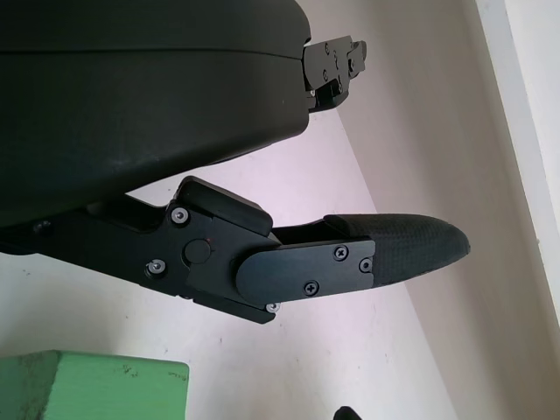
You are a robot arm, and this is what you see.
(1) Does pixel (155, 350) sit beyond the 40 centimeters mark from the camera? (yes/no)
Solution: no
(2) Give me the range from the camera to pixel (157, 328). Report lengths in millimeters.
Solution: 180 millimeters
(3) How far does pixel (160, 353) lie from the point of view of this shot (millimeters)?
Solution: 178 millimeters
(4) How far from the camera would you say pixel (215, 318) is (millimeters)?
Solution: 222 millimeters
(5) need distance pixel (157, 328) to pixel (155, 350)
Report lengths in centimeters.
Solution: 1.1 centimeters
